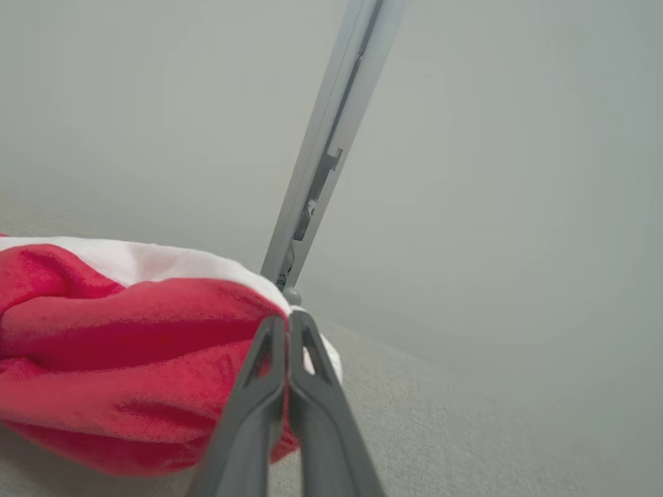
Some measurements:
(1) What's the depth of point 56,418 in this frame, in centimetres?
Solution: 12.6
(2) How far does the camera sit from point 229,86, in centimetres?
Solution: 61.3
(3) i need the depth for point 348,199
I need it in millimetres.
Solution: 654
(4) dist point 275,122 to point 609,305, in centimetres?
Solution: 58.8
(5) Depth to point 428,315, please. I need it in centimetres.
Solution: 69.1
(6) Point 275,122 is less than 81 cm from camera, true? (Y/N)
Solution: Y
